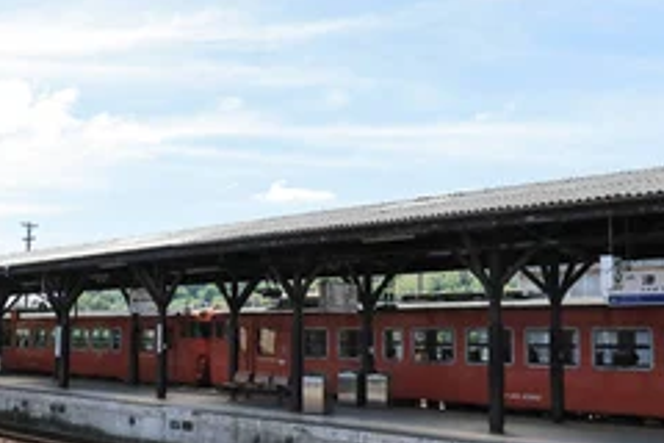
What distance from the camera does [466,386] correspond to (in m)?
18.8

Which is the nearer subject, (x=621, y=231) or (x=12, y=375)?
(x=621, y=231)

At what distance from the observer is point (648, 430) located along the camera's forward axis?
16.4 metres

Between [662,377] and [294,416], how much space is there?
6994 millimetres

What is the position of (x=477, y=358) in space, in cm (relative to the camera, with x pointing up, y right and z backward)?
(-307, 303, -1882)

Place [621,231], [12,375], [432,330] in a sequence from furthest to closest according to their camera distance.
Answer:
[12,375]
[432,330]
[621,231]

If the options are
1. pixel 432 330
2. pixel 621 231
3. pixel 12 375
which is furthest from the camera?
pixel 12 375

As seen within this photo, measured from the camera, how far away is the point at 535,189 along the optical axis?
631 inches

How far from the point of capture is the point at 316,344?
2143 centimetres

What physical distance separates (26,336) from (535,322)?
1990 centimetres

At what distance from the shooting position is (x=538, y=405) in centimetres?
1844

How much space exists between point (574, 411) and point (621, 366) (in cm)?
137

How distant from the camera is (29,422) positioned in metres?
20.8

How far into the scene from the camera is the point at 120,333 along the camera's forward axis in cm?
2678

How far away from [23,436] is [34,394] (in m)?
3.92

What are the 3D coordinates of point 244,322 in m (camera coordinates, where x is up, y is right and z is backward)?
(-2.92, -2.56, -23.10)

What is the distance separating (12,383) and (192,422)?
10.6m

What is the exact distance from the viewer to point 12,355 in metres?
31.4

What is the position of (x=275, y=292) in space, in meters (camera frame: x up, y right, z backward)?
(-2.42, -2.02, -27.52)

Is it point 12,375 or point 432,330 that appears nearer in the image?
point 432,330

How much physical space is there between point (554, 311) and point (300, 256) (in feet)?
16.7

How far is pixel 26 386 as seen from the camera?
2348cm
